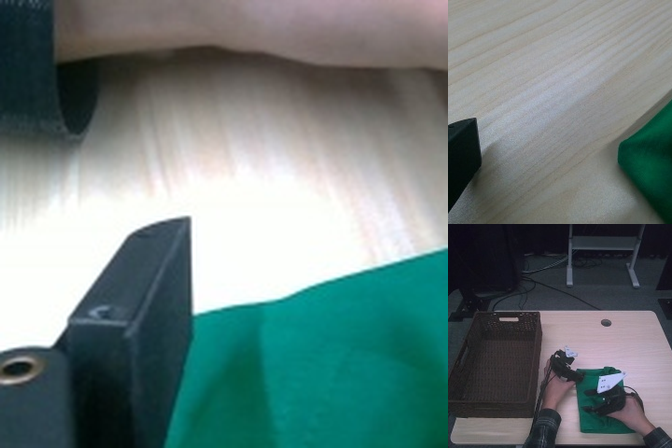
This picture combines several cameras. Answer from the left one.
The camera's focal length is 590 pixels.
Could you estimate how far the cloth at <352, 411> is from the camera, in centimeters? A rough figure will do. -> About 13 cm from the camera.
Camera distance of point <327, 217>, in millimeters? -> Close to 162 mm.
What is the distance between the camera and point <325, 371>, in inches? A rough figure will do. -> That's 5 in.
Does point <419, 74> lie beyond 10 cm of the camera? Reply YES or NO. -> YES
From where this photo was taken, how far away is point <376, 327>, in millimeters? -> Estimated at 137 mm.
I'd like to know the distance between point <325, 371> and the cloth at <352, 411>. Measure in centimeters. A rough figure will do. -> About 1 cm, straight-line.
